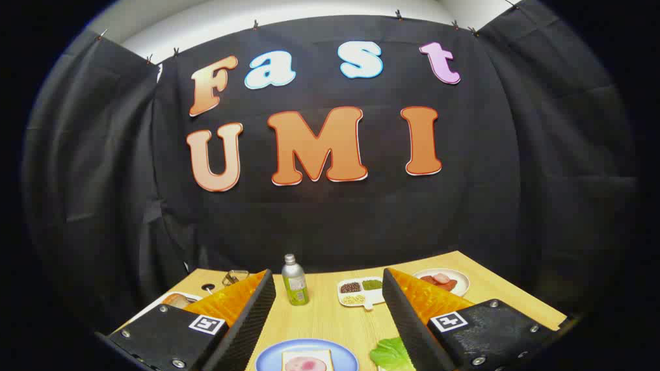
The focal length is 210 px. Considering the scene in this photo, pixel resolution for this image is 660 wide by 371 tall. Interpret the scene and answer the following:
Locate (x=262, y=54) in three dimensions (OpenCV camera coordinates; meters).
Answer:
(-0.303, -0.675, 0.752)

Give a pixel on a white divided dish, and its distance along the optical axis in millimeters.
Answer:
(360, 292), 576 millimeters

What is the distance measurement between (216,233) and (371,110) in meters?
0.91

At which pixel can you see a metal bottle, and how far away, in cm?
(294, 281), 51.7 cm

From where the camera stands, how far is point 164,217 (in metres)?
0.83

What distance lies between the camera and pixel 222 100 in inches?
31.13

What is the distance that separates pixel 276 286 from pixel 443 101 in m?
1.06

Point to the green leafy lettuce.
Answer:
[391,355]

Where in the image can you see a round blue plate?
(268, 365)

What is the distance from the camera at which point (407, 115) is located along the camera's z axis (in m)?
0.76

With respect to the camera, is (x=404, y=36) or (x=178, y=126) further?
(x=178, y=126)

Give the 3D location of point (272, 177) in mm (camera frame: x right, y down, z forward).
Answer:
(-222, -35, 808)

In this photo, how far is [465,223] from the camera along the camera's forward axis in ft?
2.62

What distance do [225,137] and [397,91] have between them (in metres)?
0.74

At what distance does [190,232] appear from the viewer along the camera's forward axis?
886mm

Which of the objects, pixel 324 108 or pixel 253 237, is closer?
pixel 324 108

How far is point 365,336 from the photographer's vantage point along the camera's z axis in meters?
0.38

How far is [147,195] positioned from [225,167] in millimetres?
461

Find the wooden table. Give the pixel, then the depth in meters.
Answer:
[323,319], 0.462 meters

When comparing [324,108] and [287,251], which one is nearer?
[324,108]

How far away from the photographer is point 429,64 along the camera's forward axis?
72.6 centimetres

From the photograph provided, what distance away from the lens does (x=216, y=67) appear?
77.0 centimetres
